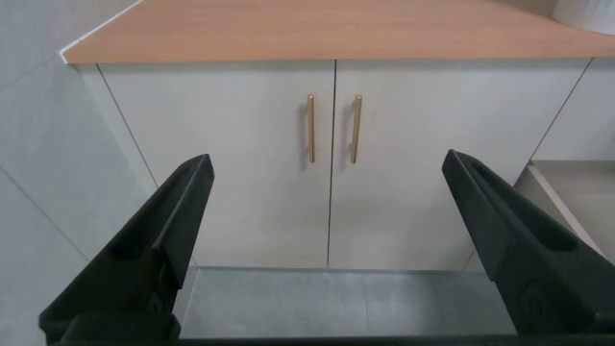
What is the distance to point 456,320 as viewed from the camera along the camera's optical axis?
0.905 metres

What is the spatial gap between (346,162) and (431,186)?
0.671 ft

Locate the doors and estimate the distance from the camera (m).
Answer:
(250, 163), 0.645 m

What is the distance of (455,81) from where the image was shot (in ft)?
1.633

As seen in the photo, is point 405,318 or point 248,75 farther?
point 405,318

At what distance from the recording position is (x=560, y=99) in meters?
0.517

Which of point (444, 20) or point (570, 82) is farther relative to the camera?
point (444, 20)

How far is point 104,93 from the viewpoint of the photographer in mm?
544

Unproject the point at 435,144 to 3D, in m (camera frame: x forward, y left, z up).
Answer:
(0.590, -0.256, 0.067)

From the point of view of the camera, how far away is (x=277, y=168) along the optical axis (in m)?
0.651

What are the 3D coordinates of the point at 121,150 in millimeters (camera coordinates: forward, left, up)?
(631, 374, 60)

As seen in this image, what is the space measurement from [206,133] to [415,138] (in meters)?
0.400

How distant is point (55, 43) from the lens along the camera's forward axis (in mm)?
475

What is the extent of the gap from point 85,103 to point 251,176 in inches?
12.87

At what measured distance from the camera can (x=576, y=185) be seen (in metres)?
0.667

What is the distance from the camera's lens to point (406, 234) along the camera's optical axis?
801 mm

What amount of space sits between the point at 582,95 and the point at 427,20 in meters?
0.302

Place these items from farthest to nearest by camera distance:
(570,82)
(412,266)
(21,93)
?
(412,266)
(570,82)
(21,93)
